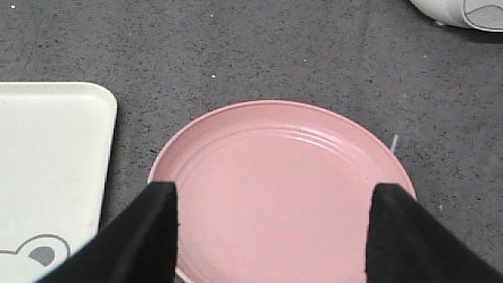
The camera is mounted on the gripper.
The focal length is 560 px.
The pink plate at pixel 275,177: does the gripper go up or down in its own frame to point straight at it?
Down
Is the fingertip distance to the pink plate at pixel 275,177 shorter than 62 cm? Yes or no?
Yes
